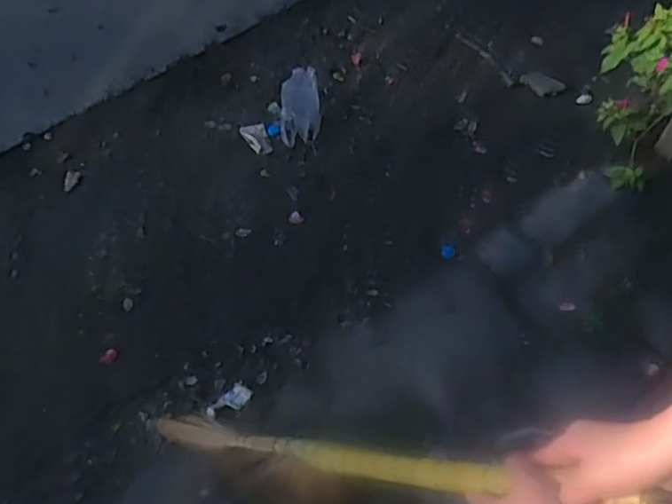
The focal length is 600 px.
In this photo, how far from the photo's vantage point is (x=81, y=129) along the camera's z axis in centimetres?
164.4

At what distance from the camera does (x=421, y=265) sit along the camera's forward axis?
1.405 metres

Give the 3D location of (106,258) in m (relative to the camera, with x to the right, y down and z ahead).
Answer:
(-0.549, 0.016, 1.438)

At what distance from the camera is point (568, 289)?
54.31 inches

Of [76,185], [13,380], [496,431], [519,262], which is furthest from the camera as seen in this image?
[76,185]

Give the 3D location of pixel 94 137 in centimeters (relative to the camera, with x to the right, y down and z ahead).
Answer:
(-65.4, -30.9, 162.7)

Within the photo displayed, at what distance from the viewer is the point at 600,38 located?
181.5cm

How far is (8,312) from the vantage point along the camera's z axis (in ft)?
4.437

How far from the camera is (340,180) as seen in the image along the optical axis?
1.536m

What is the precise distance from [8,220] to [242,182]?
22.92 inches

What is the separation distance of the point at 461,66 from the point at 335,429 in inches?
44.10

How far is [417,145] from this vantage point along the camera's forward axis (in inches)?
62.49

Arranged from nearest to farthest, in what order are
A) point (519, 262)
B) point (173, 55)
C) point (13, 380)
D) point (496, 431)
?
1. point (496, 431)
2. point (13, 380)
3. point (519, 262)
4. point (173, 55)

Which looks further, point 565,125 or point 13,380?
point 565,125

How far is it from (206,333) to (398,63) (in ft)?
3.138

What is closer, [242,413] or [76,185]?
[242,413]

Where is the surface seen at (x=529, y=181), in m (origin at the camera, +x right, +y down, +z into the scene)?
(0.493, -0.180, 1.529)

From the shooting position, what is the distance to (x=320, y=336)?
131.5 centimetres

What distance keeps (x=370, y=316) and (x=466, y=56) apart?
35.36 inches

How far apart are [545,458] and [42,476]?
1027 millimetres

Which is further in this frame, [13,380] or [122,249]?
[122,249]

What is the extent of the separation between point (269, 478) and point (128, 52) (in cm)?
127.5

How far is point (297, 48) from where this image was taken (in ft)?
5.868
